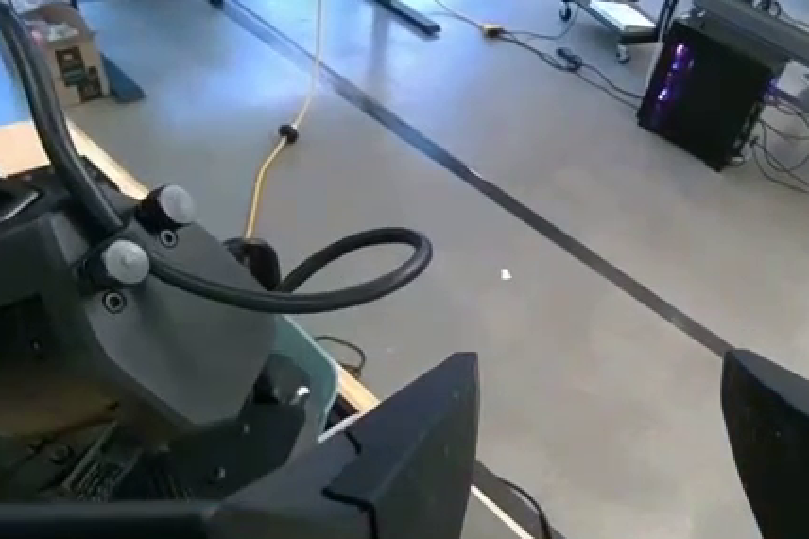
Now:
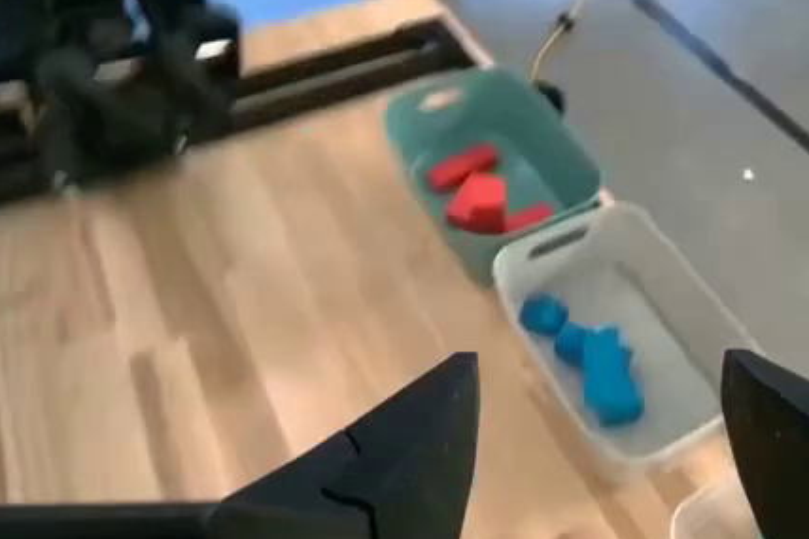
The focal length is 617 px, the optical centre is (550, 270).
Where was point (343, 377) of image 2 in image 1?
out of view
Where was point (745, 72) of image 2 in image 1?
[484, 172]
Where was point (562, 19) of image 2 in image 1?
[283, 131]
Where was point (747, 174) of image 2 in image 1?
[504, 275]
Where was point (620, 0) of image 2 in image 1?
[347, 107]
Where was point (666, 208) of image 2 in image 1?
[427, 322]
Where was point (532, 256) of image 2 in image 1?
hidden
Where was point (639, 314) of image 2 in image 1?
out of view
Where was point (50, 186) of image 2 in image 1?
out of view
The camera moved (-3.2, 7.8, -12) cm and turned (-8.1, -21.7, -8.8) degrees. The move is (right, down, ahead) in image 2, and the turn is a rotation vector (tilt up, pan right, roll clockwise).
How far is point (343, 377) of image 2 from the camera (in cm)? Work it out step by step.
Same point in image 1: out of view, so can't triangulate
Depth ≈ 50.1 cm
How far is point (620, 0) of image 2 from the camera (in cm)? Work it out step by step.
Same point in image 1: (347, 107)
Lens distortion: small
Corrected for the turn = (347, 107) rotated by (8.1, 21.7, 8.8) degrees = (617, 6)
Parallax in y = 6 − 0 = 6 px, too small to triangulate
Depth ≈ 247.7 cm
